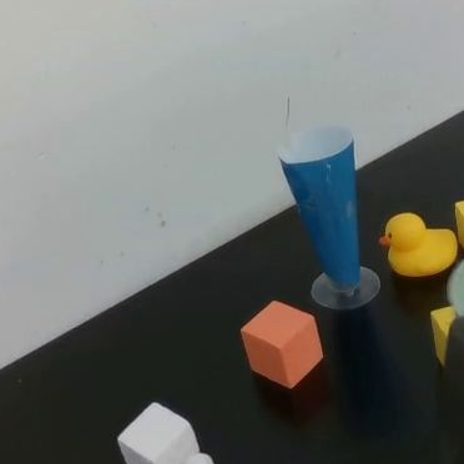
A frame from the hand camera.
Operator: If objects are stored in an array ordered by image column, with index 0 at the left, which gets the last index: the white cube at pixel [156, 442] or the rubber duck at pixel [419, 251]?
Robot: the rubber duck
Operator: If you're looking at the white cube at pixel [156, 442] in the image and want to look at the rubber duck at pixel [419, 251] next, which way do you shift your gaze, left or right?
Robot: right
